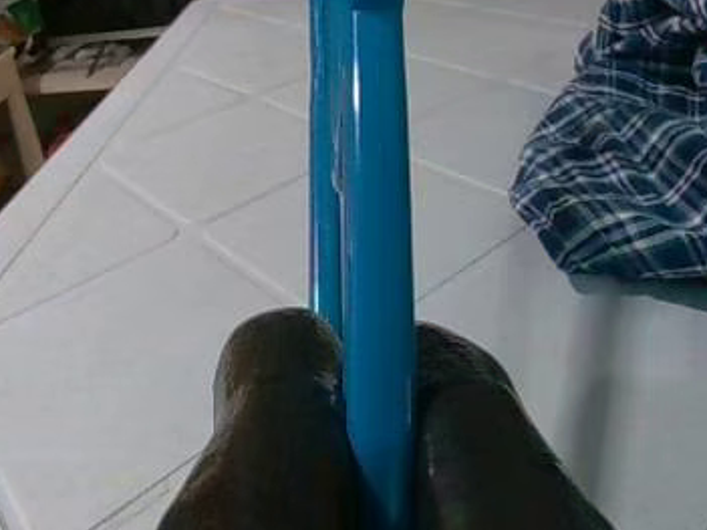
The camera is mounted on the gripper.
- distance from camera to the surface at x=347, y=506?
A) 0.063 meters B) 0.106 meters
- A)
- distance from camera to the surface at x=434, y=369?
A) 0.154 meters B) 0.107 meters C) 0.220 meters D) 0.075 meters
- D)
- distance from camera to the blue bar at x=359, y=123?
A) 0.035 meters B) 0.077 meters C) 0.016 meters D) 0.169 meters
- B)
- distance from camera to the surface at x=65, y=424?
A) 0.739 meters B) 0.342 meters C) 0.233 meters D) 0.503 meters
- C)
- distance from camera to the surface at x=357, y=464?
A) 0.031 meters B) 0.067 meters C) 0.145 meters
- B)
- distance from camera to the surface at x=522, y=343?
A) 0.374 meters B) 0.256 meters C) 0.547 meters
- B)
